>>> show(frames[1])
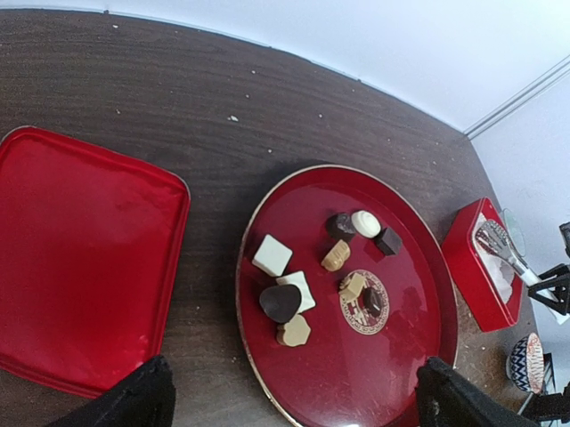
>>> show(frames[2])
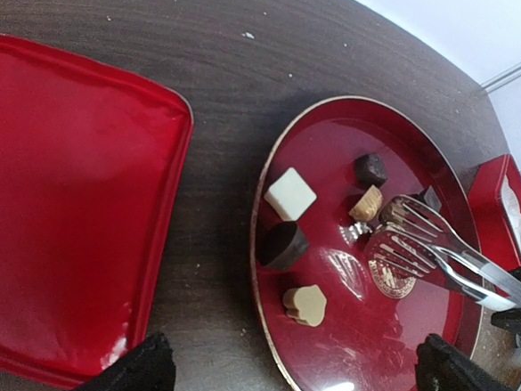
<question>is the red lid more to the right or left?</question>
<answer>left</answer>
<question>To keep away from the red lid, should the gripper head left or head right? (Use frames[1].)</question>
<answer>right</answer>
